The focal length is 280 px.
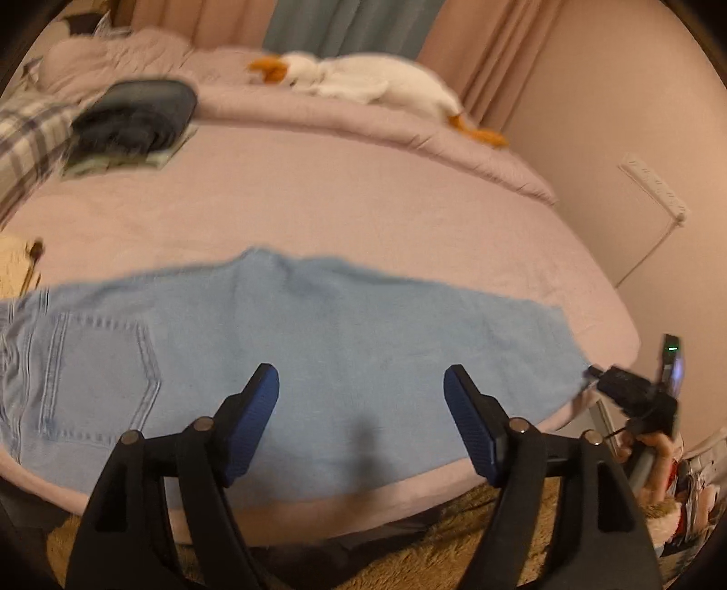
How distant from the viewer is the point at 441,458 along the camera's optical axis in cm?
18.2

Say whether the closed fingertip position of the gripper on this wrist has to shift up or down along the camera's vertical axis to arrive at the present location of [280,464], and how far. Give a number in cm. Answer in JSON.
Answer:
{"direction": "down", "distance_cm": 7.1}

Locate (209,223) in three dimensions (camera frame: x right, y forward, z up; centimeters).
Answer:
(-17.4, 27.1, 8.2)

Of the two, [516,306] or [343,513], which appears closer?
[343,513]

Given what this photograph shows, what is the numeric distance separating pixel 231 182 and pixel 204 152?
131 millimetres

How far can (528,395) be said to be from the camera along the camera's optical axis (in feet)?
0.823

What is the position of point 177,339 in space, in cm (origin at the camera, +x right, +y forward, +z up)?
(-13.7, 17.1, -3.1)

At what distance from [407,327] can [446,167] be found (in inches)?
23.46

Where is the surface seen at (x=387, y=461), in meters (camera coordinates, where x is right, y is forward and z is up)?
(0.016, 0.171, -0.116)

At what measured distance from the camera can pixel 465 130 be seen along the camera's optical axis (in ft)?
2.726

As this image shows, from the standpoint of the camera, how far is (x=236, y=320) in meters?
0.201

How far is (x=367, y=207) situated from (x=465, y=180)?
0.416m

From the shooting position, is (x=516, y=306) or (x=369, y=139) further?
(x=369, y=139)

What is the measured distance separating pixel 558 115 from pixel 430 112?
42.92 inches

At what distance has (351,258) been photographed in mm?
305

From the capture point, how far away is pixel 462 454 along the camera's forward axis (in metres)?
0.188

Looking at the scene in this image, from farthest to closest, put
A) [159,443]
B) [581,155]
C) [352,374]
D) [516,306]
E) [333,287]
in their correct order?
[581,155]
[516,306]
[333,287]
[352,374]
[159,443]

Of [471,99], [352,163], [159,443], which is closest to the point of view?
[159,443]

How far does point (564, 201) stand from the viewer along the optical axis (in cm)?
121.2

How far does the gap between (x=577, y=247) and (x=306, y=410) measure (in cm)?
92.5

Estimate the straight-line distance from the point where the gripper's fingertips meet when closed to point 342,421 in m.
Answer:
0.075

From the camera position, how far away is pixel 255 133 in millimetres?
481

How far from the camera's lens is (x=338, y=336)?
226mm

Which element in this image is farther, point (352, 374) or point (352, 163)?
point (352, 163)

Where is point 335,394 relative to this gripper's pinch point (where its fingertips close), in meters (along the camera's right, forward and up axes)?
(-0.021, 0.063, -0.036)

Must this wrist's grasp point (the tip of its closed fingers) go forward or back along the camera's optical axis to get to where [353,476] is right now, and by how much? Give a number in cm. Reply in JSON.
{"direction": "forward", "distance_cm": 2.6}

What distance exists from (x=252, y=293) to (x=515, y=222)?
24.67 inches
